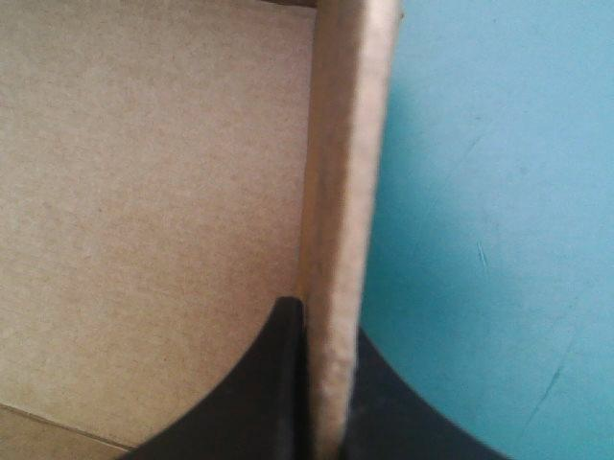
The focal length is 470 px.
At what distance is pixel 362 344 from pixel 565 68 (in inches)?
6.03

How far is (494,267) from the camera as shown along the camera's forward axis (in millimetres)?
193

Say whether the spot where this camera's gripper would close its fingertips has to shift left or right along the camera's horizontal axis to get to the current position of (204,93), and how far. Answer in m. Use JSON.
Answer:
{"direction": "left", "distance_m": 0.040}

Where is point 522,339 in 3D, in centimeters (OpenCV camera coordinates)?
(8.7, 5.3, 19.1)

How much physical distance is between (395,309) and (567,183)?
8.4 centimetres

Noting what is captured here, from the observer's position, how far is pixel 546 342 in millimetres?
190

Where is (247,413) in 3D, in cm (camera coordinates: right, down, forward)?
(-0.9, 3.0, 7.0)

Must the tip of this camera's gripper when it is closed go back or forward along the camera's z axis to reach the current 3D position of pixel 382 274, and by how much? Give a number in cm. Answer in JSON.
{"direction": "forward", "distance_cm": 8.0}

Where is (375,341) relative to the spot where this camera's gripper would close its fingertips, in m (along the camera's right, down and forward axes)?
(0.028, 0.025, 0.081)

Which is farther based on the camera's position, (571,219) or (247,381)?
(571,219)

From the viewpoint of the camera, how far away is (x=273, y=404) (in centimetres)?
7.3

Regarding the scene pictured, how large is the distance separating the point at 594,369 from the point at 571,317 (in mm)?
22

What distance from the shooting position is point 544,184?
0.621 feet

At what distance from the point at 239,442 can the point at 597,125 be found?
0.603 ft

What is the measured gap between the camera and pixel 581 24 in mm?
186

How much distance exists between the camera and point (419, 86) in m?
0.198

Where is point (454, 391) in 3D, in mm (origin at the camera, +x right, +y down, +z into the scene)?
(61, 76, 197)

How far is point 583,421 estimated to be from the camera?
0.614ft

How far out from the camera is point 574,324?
18.8cm

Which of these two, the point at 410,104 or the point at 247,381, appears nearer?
the point at 247,381

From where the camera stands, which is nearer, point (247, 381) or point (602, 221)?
point (247, 381)

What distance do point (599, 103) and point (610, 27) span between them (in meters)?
0.030

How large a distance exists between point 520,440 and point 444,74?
0.151 metres

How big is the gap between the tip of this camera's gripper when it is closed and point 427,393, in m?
0.102

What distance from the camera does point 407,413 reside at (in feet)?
0.234
